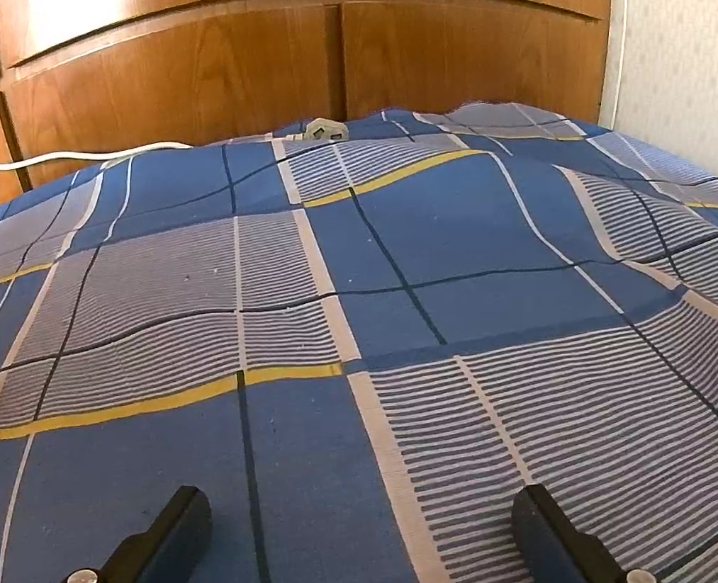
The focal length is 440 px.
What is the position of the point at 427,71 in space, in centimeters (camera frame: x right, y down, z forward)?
(8.0, -26.8, 47.5)

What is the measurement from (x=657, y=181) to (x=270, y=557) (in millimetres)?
449

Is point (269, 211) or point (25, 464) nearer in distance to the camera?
point (25, 464)

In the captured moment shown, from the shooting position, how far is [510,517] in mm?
103

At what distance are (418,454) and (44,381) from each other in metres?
0.165

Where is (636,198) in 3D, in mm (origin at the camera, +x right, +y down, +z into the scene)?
(174, -67, 234)

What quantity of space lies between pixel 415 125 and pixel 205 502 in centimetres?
42.6

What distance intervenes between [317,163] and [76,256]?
17.7 centimetres

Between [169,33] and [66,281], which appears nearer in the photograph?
[66,281]

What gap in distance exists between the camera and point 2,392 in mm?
152

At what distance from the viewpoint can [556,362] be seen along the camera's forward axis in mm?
156

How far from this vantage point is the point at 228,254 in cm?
23.5

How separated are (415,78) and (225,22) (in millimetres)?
226

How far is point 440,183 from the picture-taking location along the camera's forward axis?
268 mm

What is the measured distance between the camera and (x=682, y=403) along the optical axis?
5.24 inches

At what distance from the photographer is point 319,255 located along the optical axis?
0.227m

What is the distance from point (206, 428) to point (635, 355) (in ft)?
0.566

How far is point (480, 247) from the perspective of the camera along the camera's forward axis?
0.232 metres

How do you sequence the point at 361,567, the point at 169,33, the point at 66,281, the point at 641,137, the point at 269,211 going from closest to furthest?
the point at 361,567 < the point at 66,281 < the point at 269,211 < the point at 169,33 < the point at 641,137

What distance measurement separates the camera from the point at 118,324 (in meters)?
0.187

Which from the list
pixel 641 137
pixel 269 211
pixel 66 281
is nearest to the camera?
pixel 66 281

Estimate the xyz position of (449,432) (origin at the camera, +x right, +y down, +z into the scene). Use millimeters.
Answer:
(29, 44, 130)

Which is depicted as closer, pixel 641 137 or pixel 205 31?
pixel 205 31
